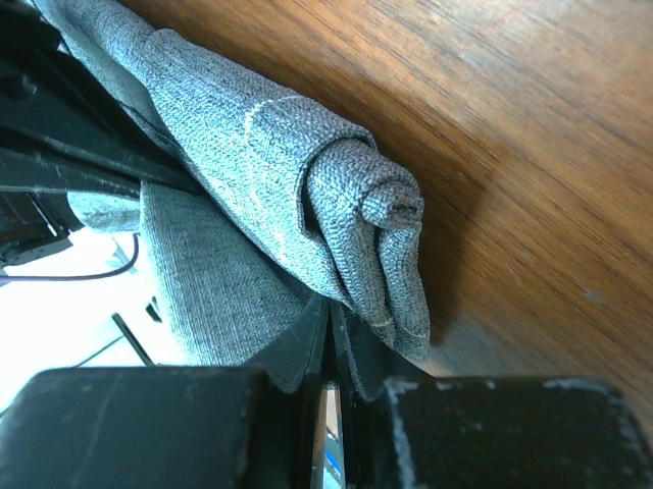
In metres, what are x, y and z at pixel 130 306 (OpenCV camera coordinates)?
(-1.189, 0.321, 2.317)

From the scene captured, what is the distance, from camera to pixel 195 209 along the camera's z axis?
6.84 inches

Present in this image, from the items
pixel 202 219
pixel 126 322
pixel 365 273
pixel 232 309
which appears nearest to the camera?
pixel 365 273

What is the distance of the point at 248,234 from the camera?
0.16 m

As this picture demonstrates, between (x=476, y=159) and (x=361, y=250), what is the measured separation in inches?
1.29

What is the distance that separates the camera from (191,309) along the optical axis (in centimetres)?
15.0

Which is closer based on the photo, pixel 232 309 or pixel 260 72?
pixel 260 72

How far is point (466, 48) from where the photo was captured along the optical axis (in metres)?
0.07

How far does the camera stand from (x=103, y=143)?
0.15m

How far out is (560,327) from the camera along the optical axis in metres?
0.08

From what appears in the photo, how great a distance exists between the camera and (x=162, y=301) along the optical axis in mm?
154

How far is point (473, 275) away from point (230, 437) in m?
0.08

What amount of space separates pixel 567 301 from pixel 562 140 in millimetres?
34

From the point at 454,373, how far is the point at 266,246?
0.07 meters

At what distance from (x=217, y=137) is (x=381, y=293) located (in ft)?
0.20

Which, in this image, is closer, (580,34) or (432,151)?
(580,34)

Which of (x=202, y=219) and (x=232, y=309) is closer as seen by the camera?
(x=232, y=309)

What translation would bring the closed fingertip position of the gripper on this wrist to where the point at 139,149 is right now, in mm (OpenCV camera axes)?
(-78, -59, 12)

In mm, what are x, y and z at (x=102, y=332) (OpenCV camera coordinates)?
(-1319, 465, 2260)

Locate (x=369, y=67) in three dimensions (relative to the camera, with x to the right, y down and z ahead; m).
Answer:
(0.007, -0.039, 0.085)

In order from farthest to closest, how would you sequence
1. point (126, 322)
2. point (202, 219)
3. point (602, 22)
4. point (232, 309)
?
point (126, 322) → point (202, 219) → point (232, 309) → point (602, 22)

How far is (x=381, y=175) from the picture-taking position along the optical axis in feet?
0.27

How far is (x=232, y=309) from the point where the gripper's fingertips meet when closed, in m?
0.04

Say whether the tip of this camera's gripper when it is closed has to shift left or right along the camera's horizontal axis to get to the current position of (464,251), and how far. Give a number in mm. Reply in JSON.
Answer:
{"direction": "right", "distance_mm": 32}

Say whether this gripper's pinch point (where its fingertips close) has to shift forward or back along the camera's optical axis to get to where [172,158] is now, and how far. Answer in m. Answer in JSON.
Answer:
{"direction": "forward", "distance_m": 0.025}

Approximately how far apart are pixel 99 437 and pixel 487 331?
94mm

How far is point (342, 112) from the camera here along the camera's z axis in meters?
0.10
